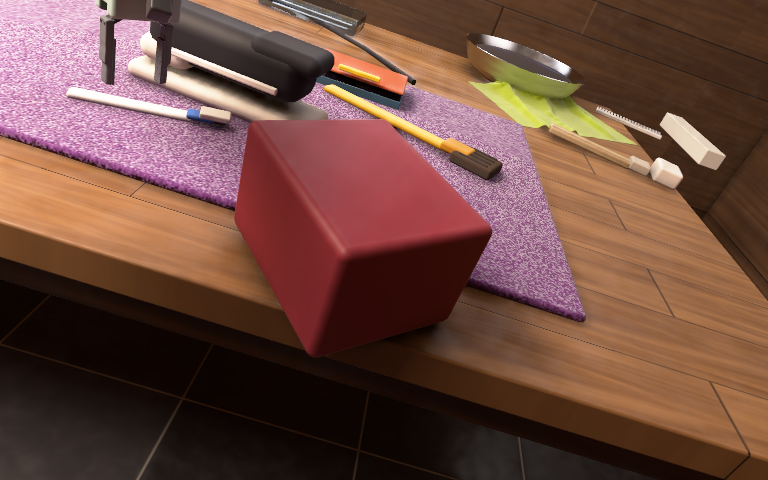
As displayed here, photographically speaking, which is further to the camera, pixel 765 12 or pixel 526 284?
pixel 765 12

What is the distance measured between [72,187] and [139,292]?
161mm

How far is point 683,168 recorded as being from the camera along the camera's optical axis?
2417 millimetres

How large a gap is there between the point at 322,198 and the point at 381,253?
0.254 ft

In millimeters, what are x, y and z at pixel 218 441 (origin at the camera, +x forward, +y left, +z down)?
(1263, 384, 467)

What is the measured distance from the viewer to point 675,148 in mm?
2375

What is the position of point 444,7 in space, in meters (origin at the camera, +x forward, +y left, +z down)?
(2.184, -0.243, -0.932)

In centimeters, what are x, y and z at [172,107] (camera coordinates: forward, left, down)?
(84.4, 32.8, -20.5)

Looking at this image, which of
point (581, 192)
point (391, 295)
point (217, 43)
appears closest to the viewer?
point (391, 295)

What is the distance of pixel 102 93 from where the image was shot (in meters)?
0.79

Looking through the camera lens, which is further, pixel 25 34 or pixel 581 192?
pixel 581 192

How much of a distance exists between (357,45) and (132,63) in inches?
31.42

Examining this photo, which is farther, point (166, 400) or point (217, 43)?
point (166, 400)

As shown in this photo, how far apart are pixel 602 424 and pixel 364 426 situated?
3.006ft

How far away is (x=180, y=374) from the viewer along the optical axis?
1382 mm

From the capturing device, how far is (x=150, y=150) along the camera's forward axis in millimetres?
719

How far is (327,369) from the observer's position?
642mm

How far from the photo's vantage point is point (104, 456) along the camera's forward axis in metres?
1.16

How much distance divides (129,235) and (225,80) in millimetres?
425

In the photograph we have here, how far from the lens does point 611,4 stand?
6.940 ft

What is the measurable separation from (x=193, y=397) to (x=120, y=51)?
0.81 metres

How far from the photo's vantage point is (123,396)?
50.53 inches

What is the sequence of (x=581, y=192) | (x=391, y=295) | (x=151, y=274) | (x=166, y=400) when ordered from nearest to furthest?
(x=391, y=295), (x=151, y=274), (x=581, y=192), (x=166, y=400)
